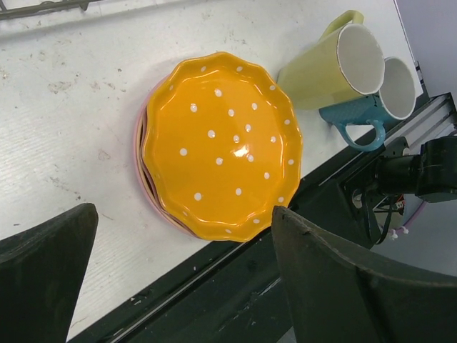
1. If you were aiming the camera, would you swing it right or left to put the pale-yellow mug at [333, 74] dead centre?
[a] right [b] left
[a] right
2. Which side of the image, right or left, is nearer to the pale-yellow mug at [333, 74]?
[a] right [b] left
[a] right
3. Which edge of the image, right or left, is the blue-handled mug at [385, 106] closer to than the gripper is?
[a] left [b] right
[b] right
